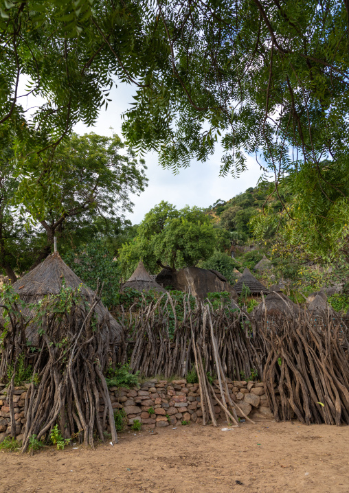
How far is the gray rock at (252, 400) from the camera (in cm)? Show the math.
Endpoints: (244, 396), (259, 402)
Physical size ≈ 28.3 cm
Apparent size = √((259 - 244)² + (402 - 396)²) = 16 px
Focal length ≈ 340 px
Depth = focal length · physical size / apparent size = 340 · 28.3 / 16 = 601.4 cm
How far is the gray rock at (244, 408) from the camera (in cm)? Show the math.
Endpoints: (241, 400), (241, 417)
Physical size ≈ 28.1 cm
Apparent size = 417 - 400 = 17 px
Depth = focal length · physical size / apparent size = 340 · 28.1 / 17 = 562.0 cm
